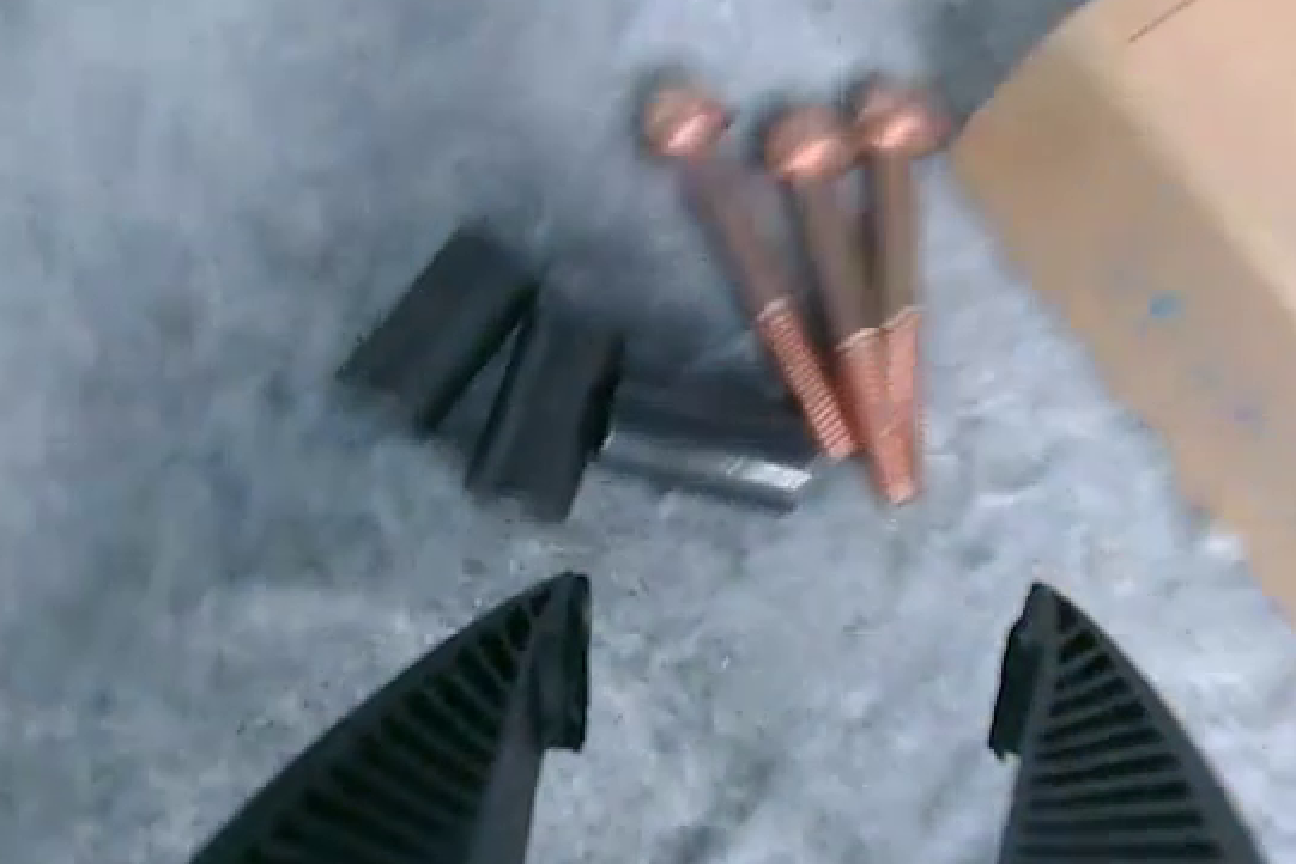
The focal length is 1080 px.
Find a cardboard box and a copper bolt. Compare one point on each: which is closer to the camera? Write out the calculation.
Cardboard box: pixel (1189, 166), depth ~ 16.2 cm
Copper bolt: pixel (810, 151), depth ~ 19.6 cm
Comparison: 16.2 < 19.6
Closer: cardboard box
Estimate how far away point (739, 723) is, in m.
0.18
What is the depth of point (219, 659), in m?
0.17
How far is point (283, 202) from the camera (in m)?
0.19
